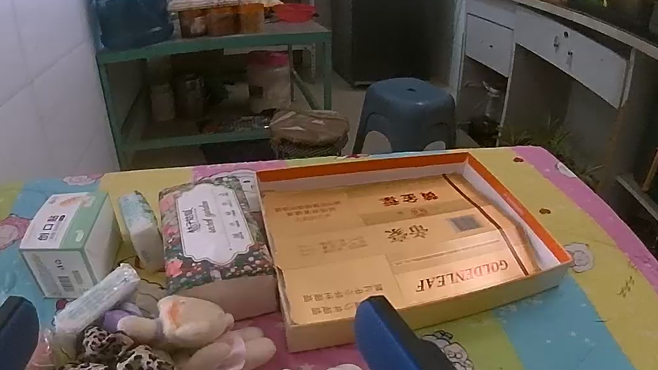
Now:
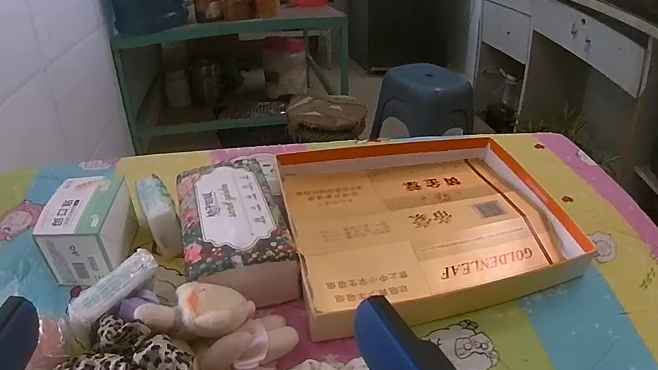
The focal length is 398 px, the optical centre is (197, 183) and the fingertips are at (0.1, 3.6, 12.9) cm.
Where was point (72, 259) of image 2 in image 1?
[57, 272]
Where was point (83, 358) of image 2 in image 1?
[69, 367]
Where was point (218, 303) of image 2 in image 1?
[197, 316]
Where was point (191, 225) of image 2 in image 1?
[172, 241]
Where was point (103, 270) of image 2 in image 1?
[88, 284]
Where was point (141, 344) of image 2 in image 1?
[124, 354]
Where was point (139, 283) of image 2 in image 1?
[122, 296]
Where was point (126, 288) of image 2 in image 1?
[109, 301]
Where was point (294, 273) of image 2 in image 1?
[271, 287]
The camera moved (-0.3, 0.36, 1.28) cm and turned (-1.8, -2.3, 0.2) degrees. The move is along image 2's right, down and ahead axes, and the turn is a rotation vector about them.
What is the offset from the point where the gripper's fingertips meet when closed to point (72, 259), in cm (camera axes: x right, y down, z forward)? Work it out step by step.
In image 1: (57, 272)
Lens distortion: small
With the camera's turn undone = (57, 272) rotated by (1.8, 2.3, -0.2) degrees = (76, 258)
Disparity in x = 76 - 72 = 4 px, too small to triangulate
Depth ~ 33.6 cm
Right of the camera ~ -11.1 cm
Down from the camera ~ 6.7 cm
Offset = (right, down, depth) - fingertips = (-11.1, 6.7, 33.6) - (0.1, 3.6, 12.9) = (-11.2, 3.1, 20.7) cm
Between the fingers? no
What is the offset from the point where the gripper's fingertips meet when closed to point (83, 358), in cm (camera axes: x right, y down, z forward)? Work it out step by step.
In image 1: (69, 367)
Lens distortion: too large to triangulate
Depth ~ 23.2 cm
Right of the camera ~ -7.4 cm
Down from the camera ~ 11.3 cm
Offset = (right, down, depth) - fingertips = (-7.4, 11.3, 23.2) - (0.1, 3.6, 12.9) = (-7.5, 7.7, 10.3) cm
Between the fingers? no
